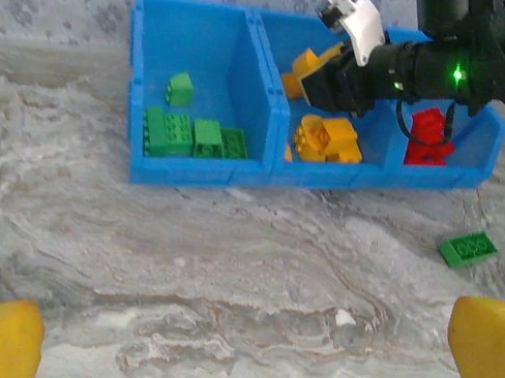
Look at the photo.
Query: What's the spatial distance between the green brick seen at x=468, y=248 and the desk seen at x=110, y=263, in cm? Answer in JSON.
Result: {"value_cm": 41.6}
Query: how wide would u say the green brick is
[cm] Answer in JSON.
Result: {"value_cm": 3.6}
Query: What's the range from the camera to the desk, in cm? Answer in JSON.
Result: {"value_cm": 40.2}
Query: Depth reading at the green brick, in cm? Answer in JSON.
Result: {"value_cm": 48.9}
